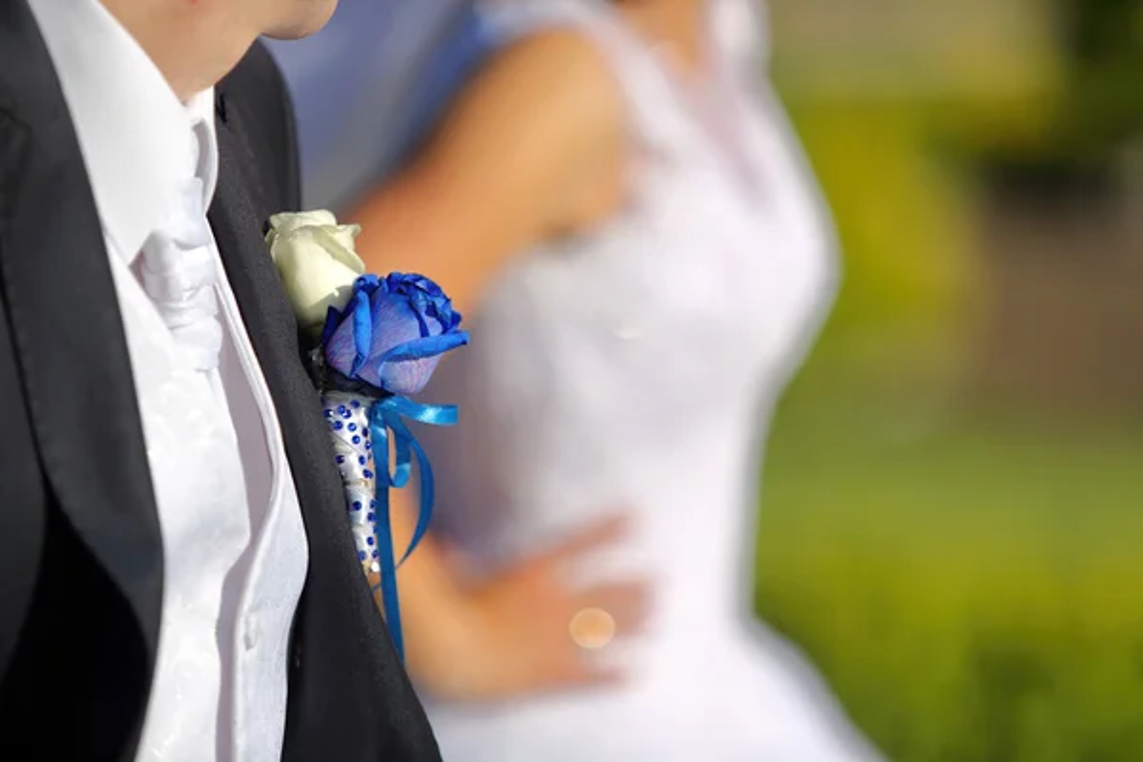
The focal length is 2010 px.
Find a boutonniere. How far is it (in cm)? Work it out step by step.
Position in the image: (366, 376)
Edge pixels: (328, 212), (401, 650)
Size in the image = √((401 - 328)² + (650 - 212)²) = 444 px
True size ≈ 14.5 cm
Distance from the camera = focal length · true size / size in the image = 2010 · 14.5 / 444 = 65.6 cm
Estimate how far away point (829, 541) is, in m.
0.96
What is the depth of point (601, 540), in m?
0.93
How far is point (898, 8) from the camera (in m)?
0.95
